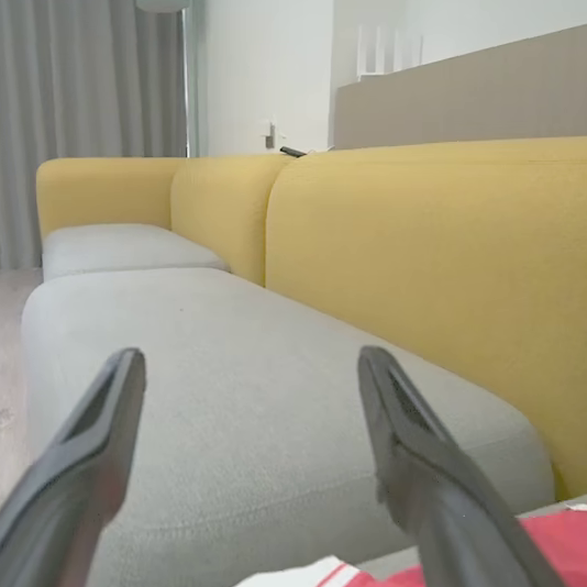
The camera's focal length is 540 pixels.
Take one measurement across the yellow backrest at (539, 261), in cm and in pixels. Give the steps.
Actual span: about 43.6 cm
Opposite edges: (534, 139), (548, 450)
Span in the image = sqrt((548 - 534)^2 + (450 - 139)^2) = 311 px
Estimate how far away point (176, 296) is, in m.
1.111
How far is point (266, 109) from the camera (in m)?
2.220
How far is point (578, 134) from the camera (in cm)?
96.4
